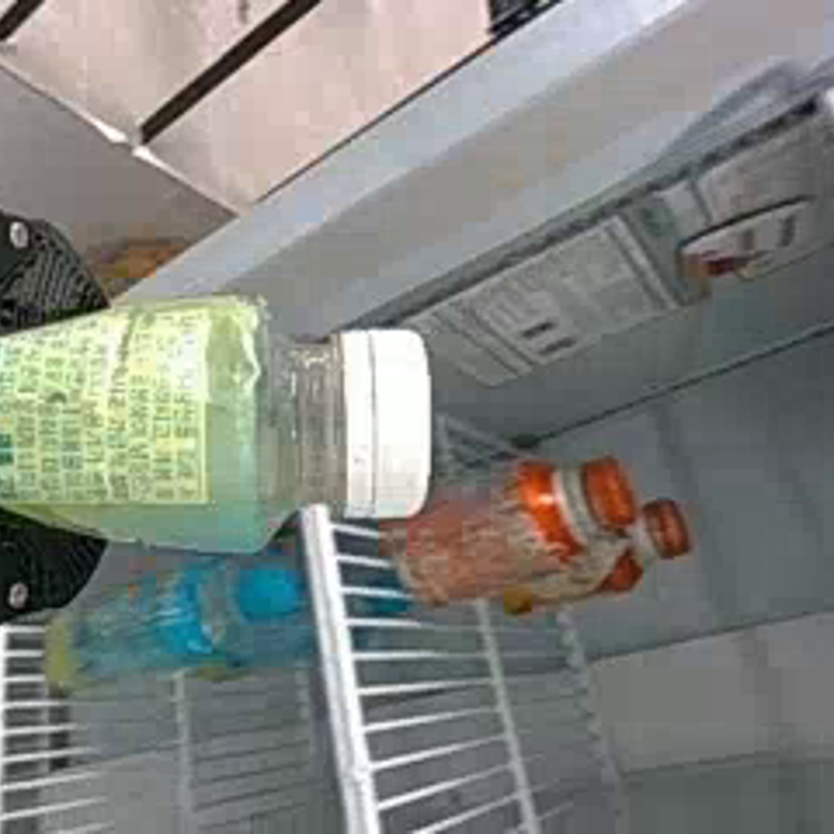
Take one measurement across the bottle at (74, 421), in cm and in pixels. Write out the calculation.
True size ≈ 4.0 cm
Endpoints: (74, 321), (74, 529)
Apparent size = 529 − 321 = 208 px
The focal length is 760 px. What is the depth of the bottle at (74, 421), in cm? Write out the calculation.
Depth = focal length × true size / apparent size = 760 × 4.0 / 208 = 14.6 cm
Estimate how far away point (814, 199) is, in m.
0.395
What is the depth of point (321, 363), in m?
0.153
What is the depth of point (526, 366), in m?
0.534
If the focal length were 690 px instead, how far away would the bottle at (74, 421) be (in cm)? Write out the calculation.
Depth = focal length × true size / apparent size = 690 × 4.0 / 208 = 13.3 cm
